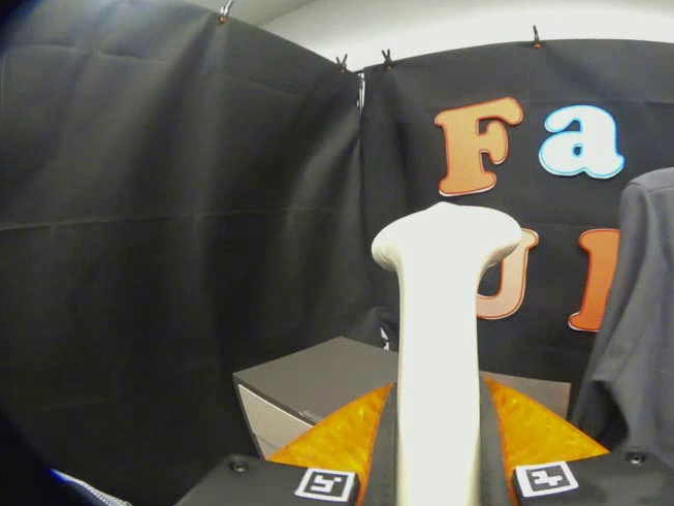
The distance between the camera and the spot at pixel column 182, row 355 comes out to 72.1 centimeters.
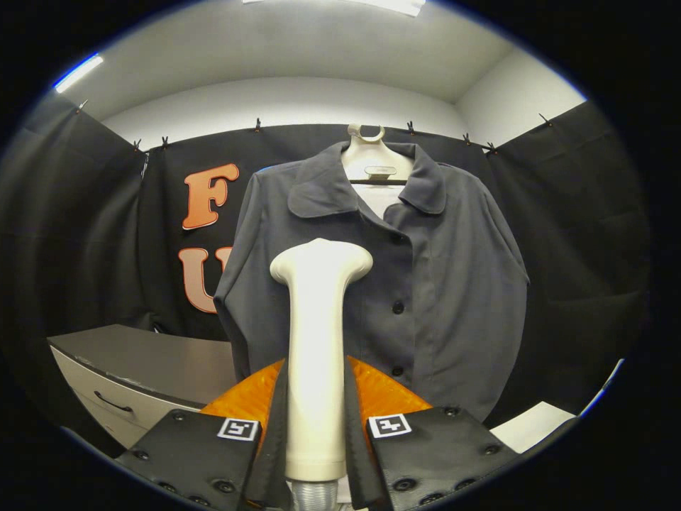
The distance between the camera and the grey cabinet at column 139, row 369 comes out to 24.3 centimeters.
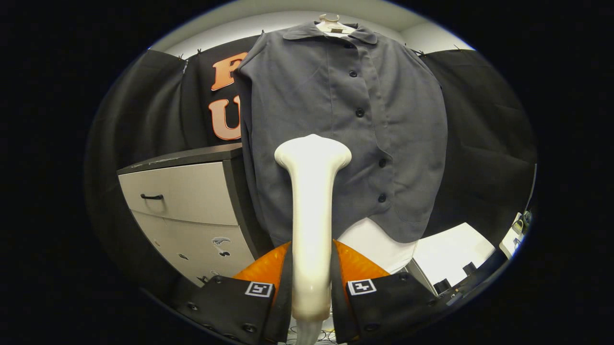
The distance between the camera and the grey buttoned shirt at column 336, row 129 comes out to 24.4 centimeters.
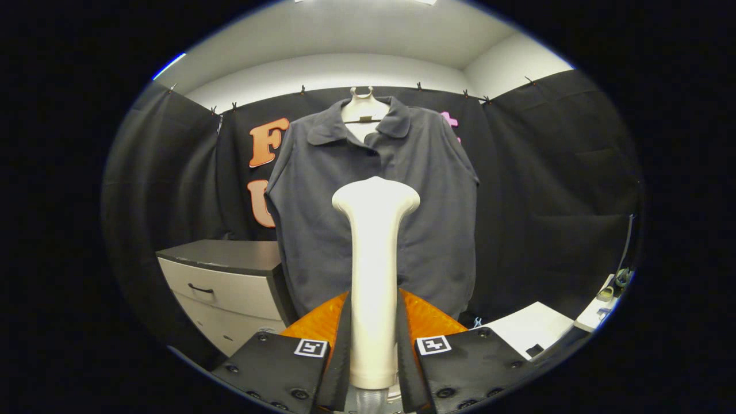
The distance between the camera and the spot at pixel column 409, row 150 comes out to 37.5 centimeters.
